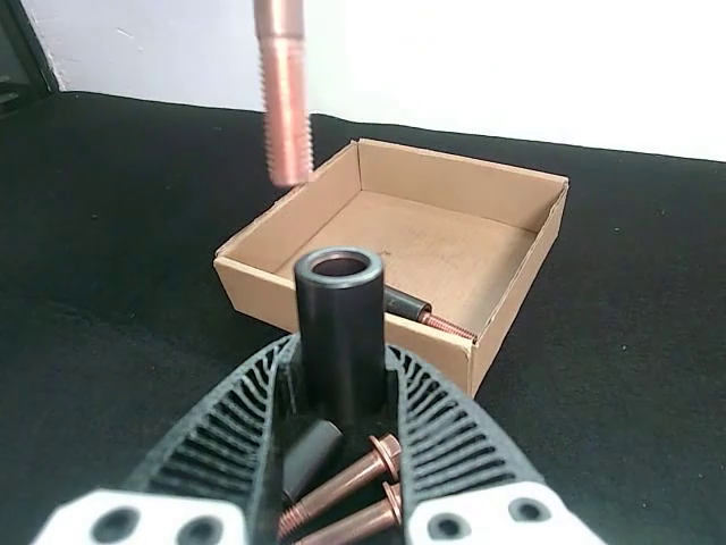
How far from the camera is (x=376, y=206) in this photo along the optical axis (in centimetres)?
42.1

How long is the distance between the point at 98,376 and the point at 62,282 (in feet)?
0.35

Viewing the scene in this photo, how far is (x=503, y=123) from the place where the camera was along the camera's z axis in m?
0.51

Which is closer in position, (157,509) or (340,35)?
(157,509)

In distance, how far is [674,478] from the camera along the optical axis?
21.6cm

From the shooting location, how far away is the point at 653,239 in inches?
14.49

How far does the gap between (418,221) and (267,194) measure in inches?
5.09

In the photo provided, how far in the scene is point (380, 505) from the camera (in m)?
0.21

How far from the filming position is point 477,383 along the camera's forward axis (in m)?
0.26

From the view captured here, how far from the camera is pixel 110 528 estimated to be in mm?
73

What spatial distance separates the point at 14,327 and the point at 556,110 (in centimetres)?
46.5

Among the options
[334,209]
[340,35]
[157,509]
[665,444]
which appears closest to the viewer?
[157,509]

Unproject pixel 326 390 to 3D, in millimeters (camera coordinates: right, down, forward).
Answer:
(-12, 27, 118)

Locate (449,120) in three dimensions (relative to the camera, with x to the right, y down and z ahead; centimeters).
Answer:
(7.5, -15.5, 52.4)

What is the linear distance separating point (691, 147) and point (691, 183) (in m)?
0.06

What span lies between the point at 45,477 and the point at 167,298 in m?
0.12

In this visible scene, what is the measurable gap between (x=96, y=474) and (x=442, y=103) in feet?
1.41

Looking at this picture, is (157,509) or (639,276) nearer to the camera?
(157,509)

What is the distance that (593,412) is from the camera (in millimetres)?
245

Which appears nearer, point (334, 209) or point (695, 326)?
point (695, 326)

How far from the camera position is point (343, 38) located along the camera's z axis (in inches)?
20.05

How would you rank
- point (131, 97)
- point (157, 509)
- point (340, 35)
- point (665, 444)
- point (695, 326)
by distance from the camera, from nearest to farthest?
point (157, 509)
point (665, 444)
point (695, 326)
point (340, 35)
point (131, 97)

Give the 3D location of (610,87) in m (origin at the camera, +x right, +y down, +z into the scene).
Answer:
(0.206, -0.162, 0.451)
